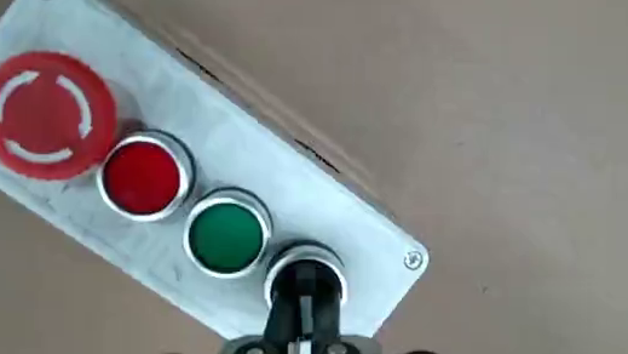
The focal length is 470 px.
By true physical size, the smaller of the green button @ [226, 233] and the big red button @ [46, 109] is the green button.
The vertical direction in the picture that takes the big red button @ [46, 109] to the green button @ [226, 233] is down.
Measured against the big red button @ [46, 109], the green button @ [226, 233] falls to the right in the image.
